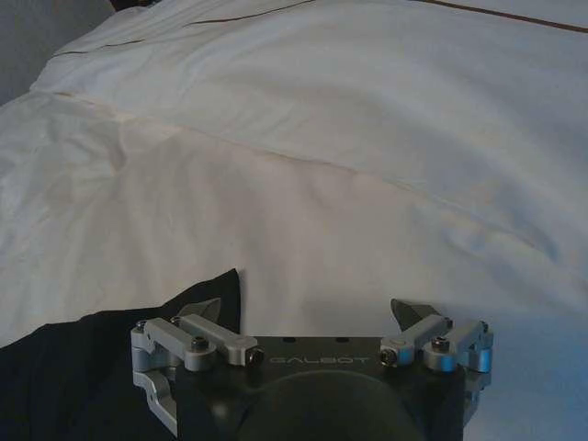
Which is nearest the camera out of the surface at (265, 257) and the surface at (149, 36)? The surface at (265, 257) is closer.
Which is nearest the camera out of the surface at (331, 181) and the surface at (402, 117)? The surface at (402, 117) is closer.
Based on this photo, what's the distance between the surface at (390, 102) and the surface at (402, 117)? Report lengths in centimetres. roughly 1.8 cm
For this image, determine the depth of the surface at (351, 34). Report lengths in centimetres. Approximately 32.0 cm.
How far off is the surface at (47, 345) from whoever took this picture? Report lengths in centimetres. Around 29.3 cm.
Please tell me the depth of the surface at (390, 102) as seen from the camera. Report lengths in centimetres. Looks like 27.9 cm.
